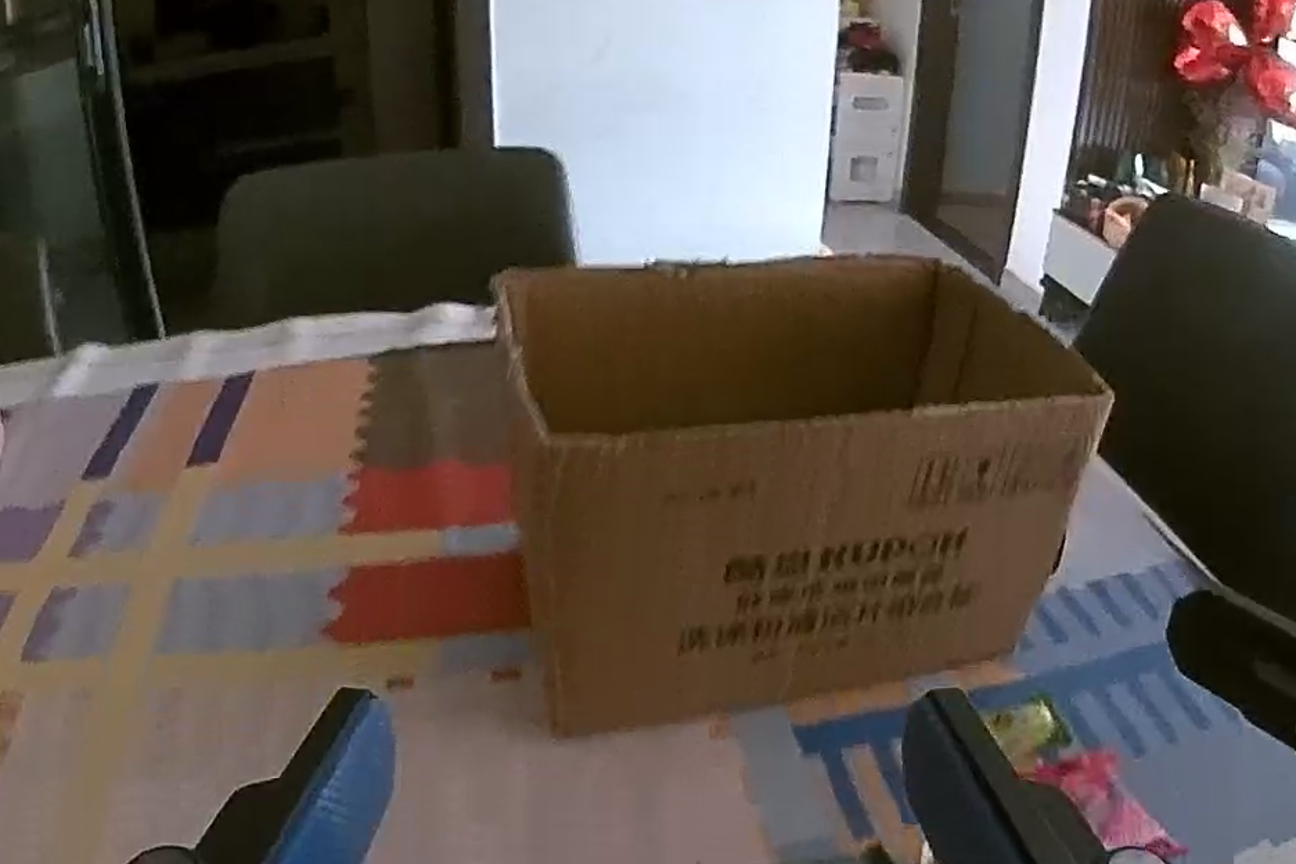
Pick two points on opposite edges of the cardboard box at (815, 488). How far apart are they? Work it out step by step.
True size ~ 20.0 cm
Opposite edges: (795, 261), (834, 689)
Size in pixels = sqrt((834 - 795)**2 + (689 - 261)**2) = 430 px
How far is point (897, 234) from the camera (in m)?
3.23
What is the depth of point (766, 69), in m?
1.34
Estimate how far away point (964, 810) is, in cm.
9.0
